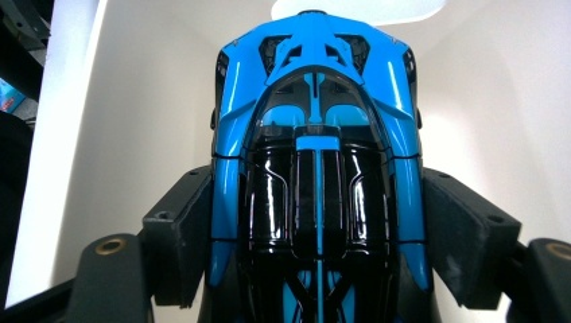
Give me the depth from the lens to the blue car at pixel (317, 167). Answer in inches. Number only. 3.2
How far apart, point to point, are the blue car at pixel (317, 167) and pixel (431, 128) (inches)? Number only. 7.0
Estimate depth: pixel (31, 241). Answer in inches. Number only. 9.1
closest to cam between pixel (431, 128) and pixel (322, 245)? pixel (322, 245)
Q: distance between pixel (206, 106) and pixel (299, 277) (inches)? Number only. 7.9
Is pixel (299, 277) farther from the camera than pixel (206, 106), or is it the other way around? pixel (206, 106)
